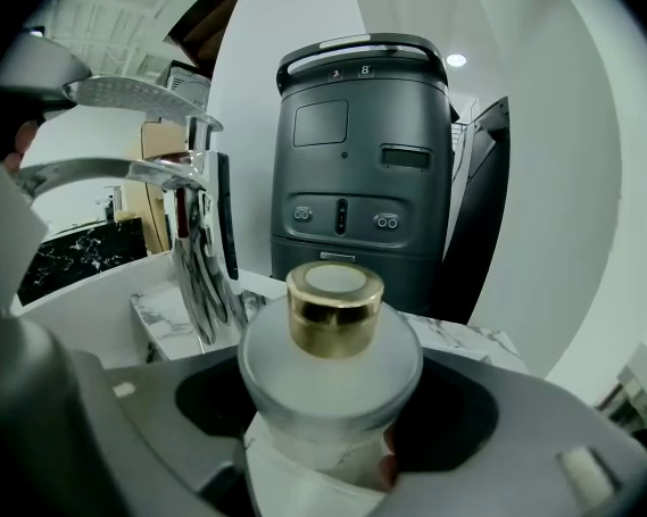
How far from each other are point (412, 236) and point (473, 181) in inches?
18.04

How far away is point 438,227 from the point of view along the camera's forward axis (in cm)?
38.8

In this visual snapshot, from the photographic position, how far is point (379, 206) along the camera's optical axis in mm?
398

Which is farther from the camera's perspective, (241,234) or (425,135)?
(241,234)

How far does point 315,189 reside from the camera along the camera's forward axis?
445 mm

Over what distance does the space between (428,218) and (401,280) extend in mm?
170

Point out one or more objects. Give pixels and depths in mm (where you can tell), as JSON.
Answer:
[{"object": "dark grey machine", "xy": [361, 172], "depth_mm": 389}, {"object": "gold cap", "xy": [336, 307]}, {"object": "chrome faucet", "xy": [195, 250]}, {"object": "frosted white bottle", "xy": [330, 358], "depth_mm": 73}]

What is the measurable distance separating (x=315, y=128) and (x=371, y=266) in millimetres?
396

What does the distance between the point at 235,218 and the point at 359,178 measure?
465 millimetres

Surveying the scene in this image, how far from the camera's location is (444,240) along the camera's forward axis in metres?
0.412

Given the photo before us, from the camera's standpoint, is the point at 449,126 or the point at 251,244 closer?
the point at 449,126

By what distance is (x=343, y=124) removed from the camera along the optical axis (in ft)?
1.210

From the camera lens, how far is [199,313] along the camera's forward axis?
0.118 metres

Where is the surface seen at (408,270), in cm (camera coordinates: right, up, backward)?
(22.0, -3.2, -41.6)

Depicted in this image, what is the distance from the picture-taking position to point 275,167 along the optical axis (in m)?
0.517

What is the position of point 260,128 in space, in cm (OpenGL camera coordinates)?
(-25.8, 52.7, -59.4)

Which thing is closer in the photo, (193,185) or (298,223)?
(193,185)

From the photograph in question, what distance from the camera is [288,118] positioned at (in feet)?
1.420
